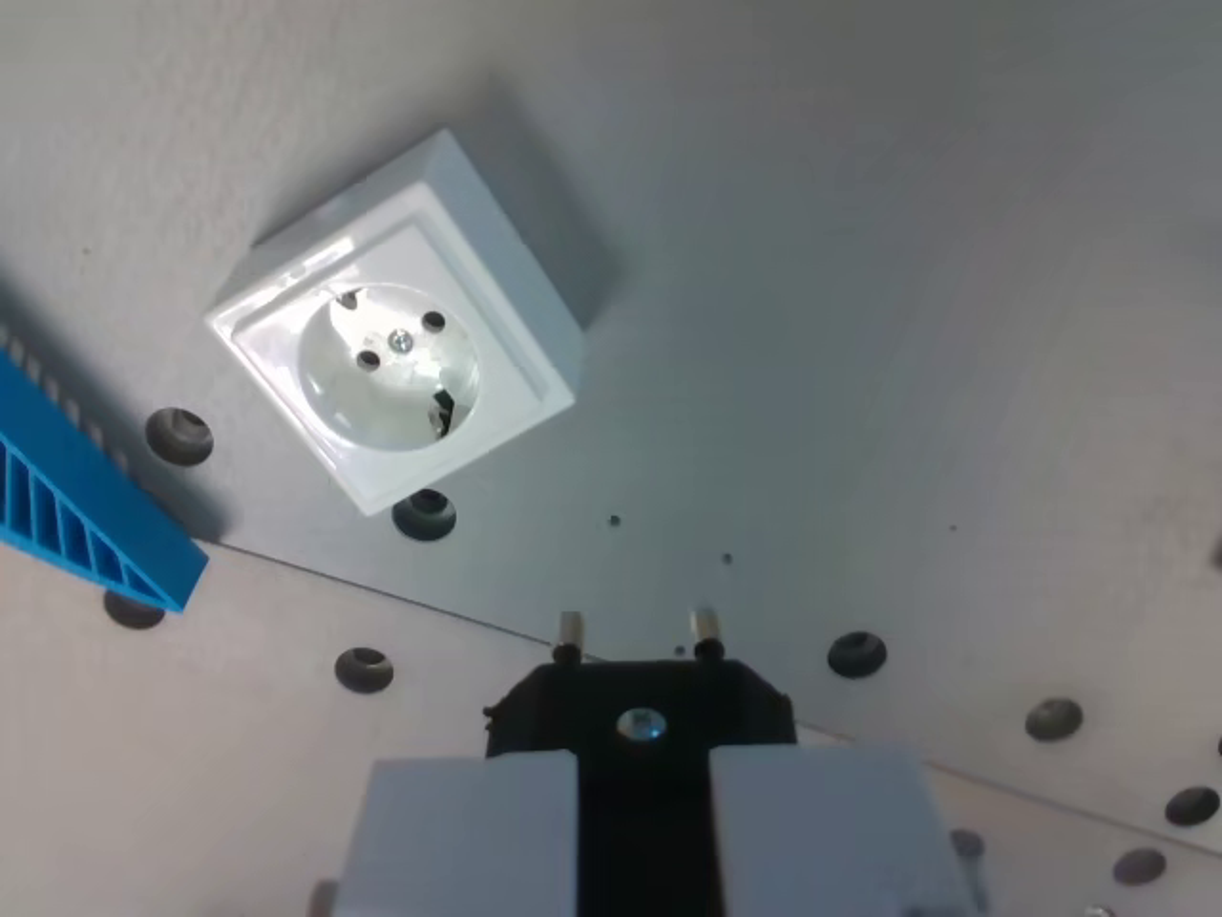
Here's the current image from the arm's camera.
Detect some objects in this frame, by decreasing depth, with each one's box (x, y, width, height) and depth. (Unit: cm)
blue plastic part: [0, 355, 208, 256], 29.5 cm
white power socket: [208, 132, 376, 382], 27.4 cm

